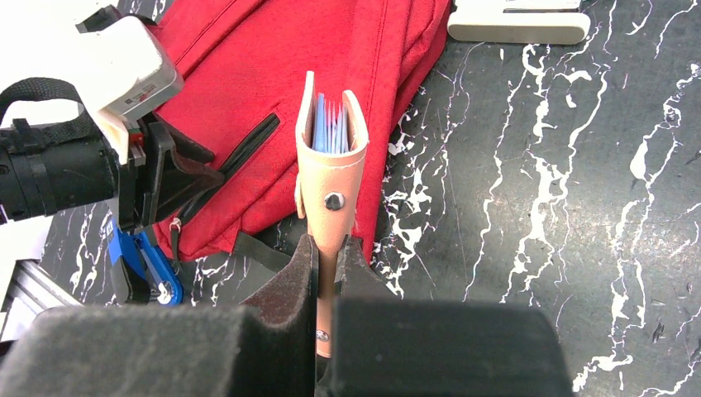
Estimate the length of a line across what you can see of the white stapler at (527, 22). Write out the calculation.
Actual size: about 10.3 cm
Opposite edges: (448, 22), (590, 22)
Size in pixels = 590 - 448 = 142 px
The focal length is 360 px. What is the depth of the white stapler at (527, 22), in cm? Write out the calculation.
Distance from the camera = focal length * actual size / size in pixels = 360 * 10.3 / 142 = 26.1 cm
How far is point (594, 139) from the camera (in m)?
0.262
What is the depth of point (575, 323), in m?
0.252
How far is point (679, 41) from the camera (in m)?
0.248
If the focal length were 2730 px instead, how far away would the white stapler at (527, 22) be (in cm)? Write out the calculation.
Distance from the camera = focal length * actual size / size in pixels = 2730 * 10.3 / 142 = 198.0 cm
